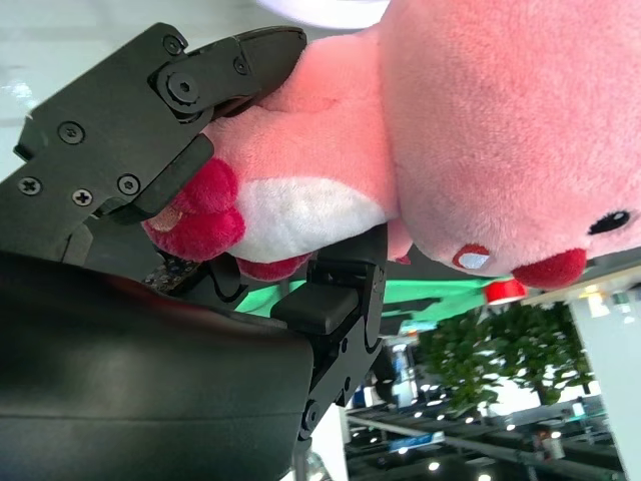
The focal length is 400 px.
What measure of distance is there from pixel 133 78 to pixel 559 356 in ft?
15.04

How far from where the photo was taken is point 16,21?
0.838 ft

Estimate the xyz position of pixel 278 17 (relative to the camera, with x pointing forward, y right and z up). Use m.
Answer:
(0.283, -0.032, 0.163)

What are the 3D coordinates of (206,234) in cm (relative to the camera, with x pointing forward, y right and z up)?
(9.3, -2.8, 0.2)

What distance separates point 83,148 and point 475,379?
4815mm

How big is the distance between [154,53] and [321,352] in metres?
0.08

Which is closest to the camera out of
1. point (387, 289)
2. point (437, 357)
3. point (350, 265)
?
point (350, 265)

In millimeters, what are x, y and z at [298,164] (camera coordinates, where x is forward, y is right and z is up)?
(95, -6, 19)

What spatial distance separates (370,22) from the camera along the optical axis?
262mm

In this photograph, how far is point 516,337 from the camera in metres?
4.09

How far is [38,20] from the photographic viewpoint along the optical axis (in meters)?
0.26

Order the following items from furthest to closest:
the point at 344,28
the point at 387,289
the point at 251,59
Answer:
the point at 387,289, the point at 344,28, the point at 251,59

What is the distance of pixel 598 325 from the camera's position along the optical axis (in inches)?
83.24

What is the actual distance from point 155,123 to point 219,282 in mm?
54

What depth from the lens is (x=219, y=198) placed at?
0.295ft

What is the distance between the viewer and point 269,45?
96mm

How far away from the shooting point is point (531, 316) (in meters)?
4.01

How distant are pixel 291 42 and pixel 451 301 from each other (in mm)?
1028

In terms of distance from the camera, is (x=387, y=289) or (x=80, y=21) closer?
(x=80, y=21)

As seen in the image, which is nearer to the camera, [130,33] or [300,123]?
[300,123]

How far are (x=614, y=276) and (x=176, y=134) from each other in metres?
2.09

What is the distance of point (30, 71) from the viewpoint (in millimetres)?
295

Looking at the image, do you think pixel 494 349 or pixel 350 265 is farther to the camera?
pixel 494 349
